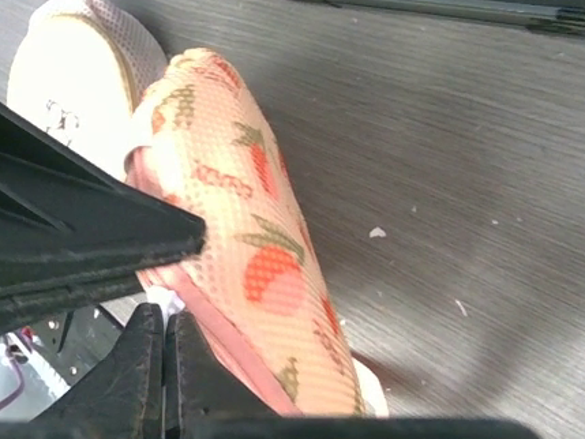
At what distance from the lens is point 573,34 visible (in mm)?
315

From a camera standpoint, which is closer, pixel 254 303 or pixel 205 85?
pixel 254 303

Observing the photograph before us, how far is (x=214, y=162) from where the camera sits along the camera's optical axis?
0.560 feet

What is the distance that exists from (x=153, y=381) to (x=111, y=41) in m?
0.382

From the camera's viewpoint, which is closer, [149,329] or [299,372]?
[149,329]

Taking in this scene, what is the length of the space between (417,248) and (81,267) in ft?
0.840

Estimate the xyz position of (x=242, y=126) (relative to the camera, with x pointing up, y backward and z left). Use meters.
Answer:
(0.029, -0.187, 0.016)

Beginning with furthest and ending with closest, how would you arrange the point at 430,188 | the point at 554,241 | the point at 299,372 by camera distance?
the point at 430,188
the point at 554,241
the point at 299,372

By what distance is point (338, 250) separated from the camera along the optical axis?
39.4 centimetres

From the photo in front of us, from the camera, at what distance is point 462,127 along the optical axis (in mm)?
347

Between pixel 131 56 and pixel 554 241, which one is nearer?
pixel 554 241

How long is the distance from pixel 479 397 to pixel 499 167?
12.6 centimetres

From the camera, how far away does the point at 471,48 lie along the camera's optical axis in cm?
34.4

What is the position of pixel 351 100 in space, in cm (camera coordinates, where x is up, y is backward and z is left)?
(7.4, -38.5, -3.4)

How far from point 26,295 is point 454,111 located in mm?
272

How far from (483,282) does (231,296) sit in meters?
0.224

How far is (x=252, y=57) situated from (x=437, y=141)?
0.149 m

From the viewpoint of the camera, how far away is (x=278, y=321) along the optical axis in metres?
0.156

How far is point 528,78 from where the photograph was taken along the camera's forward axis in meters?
0.328

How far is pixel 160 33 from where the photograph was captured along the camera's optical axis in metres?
0.484

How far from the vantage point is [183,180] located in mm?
165

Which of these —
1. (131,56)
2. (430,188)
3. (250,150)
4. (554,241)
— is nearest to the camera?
(250,150)

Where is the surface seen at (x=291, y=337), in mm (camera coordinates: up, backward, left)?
(-31, -157, 1)
